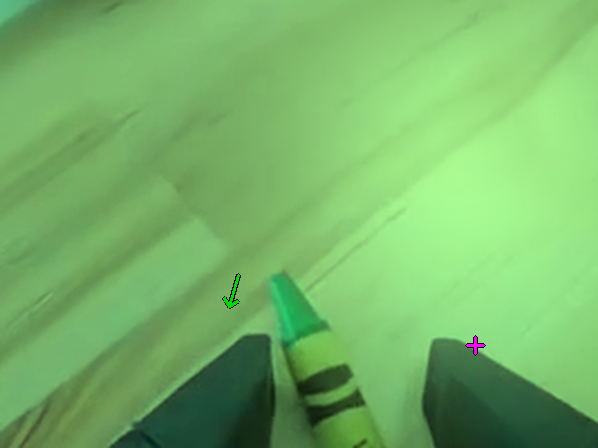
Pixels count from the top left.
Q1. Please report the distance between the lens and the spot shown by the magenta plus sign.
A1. 10.2 centimetres

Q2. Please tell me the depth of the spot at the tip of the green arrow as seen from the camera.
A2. 10.3 centimetres

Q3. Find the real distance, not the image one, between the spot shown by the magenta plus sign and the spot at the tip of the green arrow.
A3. 3.5 centimetres

